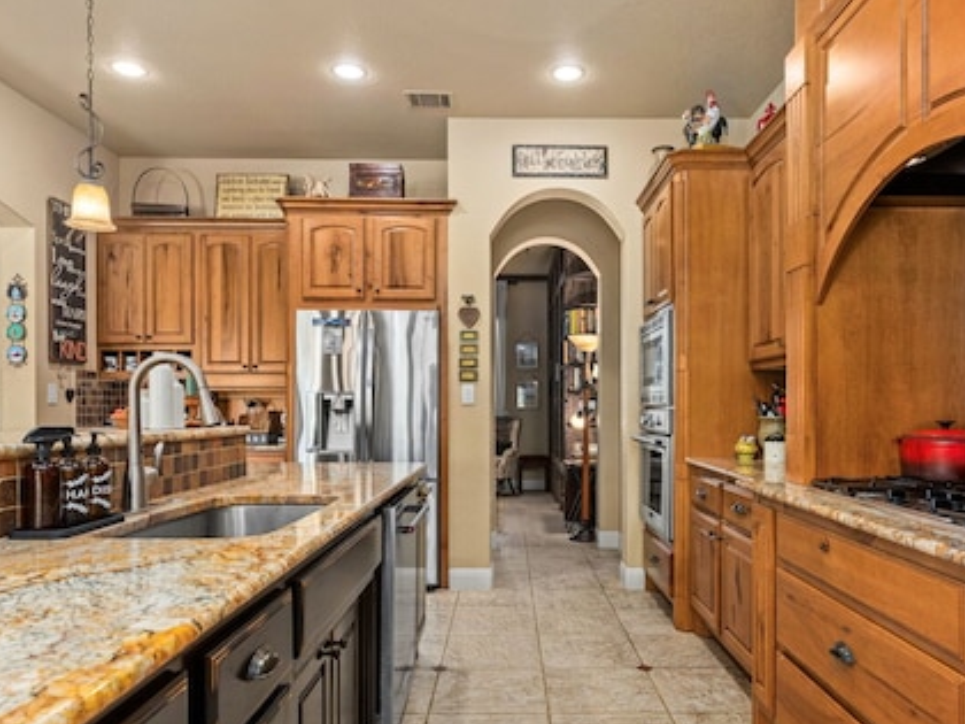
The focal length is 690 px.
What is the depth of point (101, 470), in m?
1.534
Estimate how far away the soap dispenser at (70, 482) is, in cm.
144.0
